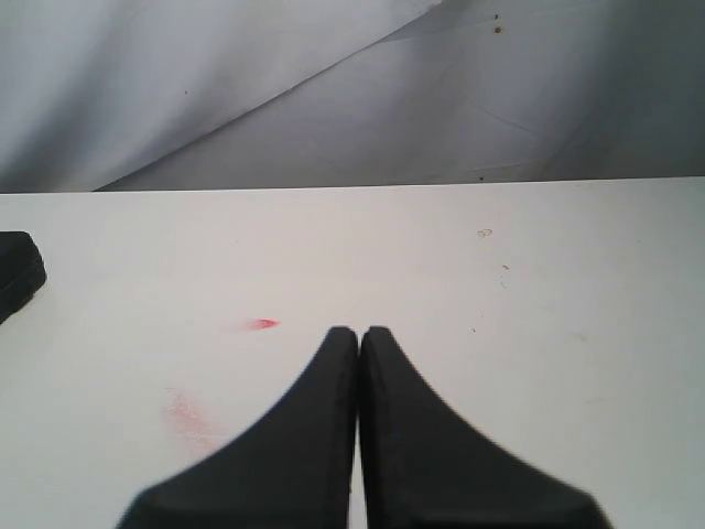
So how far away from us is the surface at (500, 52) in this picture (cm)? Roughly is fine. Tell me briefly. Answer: Estimated at 90 cm.
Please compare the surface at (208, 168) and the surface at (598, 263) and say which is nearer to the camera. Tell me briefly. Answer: The surface at (598, 263) is nearer the lens.
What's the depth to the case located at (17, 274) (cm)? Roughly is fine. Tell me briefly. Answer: Depth: 48 cm.
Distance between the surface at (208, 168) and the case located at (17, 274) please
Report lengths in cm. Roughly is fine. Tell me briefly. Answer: Close to 58 cm.
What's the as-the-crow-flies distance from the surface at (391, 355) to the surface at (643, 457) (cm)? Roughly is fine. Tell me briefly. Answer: Just about 29 cm.
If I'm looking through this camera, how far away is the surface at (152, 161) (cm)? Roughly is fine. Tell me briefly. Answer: Maybe 103 cm.
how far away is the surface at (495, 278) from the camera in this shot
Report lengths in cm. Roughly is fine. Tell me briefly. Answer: Depth: 49 cm.
